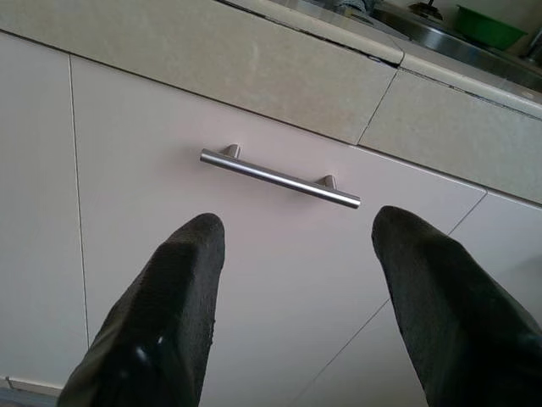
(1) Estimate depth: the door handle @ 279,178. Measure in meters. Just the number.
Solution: 0.309
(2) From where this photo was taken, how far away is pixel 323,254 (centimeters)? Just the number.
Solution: 40.3
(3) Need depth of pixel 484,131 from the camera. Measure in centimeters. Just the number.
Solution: 29.5
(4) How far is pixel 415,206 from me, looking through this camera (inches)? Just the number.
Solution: 14.0
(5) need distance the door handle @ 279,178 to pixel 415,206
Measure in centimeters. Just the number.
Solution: 15.2
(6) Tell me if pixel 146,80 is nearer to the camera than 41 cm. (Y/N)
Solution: Y
